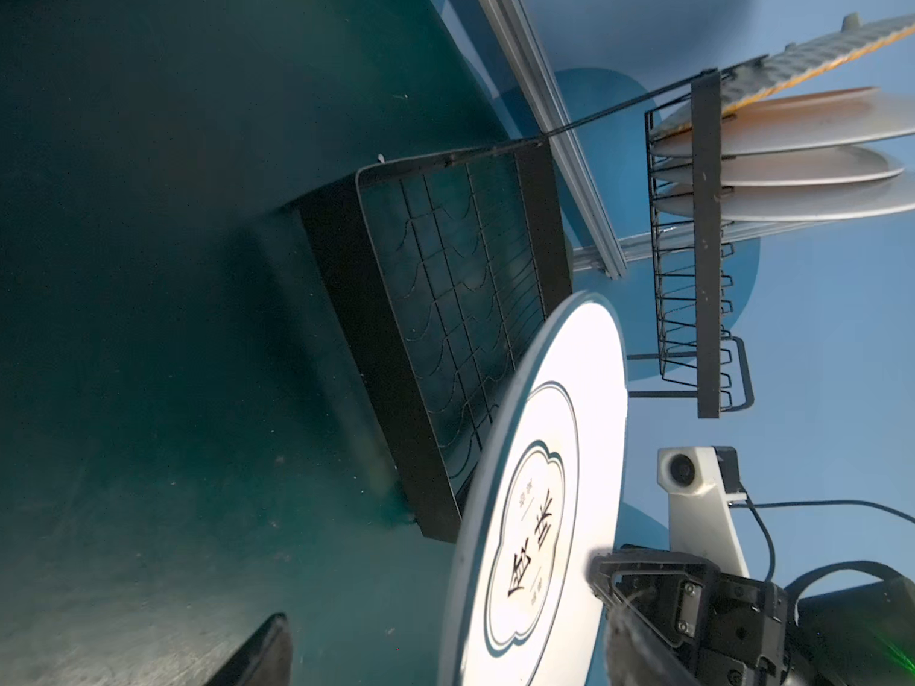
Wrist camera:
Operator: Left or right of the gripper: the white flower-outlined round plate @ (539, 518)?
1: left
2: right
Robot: 2
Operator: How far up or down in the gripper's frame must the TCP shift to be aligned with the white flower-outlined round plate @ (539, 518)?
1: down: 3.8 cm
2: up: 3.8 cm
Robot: 1
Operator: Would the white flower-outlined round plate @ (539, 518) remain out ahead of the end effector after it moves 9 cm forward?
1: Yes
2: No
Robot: 2
